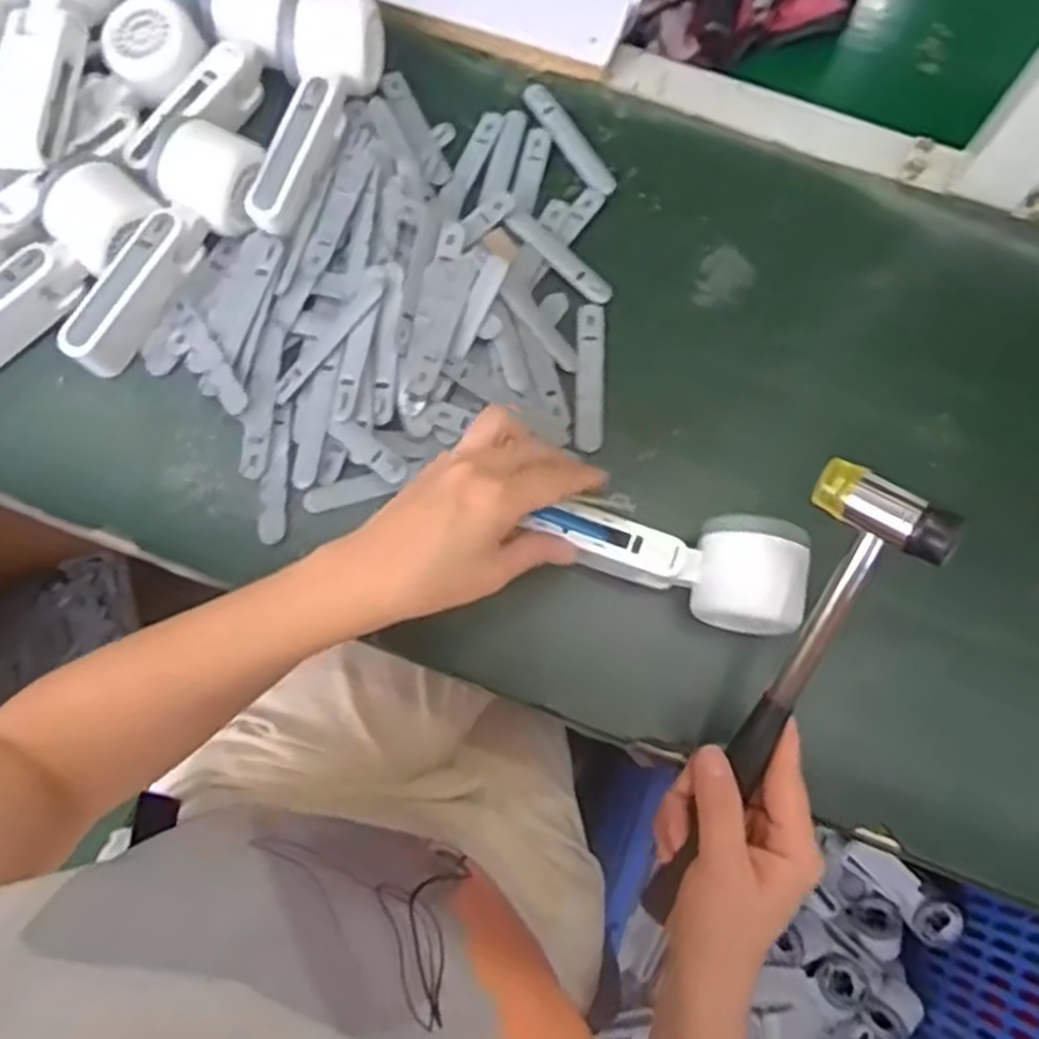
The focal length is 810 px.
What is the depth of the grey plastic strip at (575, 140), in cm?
54.4
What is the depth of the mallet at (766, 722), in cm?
38.2
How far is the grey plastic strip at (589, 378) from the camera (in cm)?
49.9
